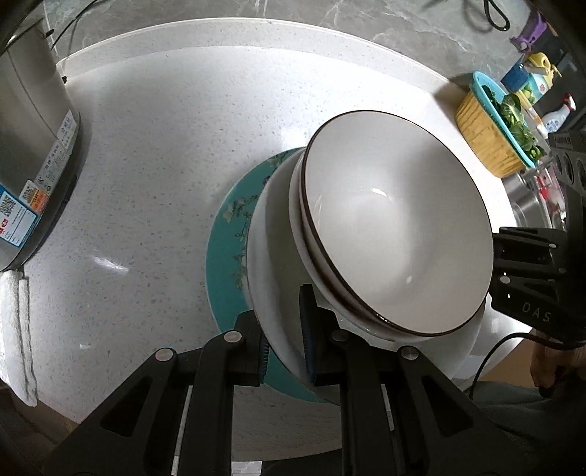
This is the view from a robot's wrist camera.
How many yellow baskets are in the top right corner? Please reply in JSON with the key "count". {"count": 1}
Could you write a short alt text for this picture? Black grippers reach toward white dishes stacked on a teal plate on a speckled counter.
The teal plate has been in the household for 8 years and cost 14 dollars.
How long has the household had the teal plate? The household has had the teal plate for 8 years.
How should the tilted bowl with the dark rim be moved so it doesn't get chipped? Grip it firmly by the rim, lift it slowly, and avoid knocking it against the other dishes.
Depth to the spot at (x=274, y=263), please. Around 0.103 m.
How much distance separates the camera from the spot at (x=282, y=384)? Depth: 0.132 m.
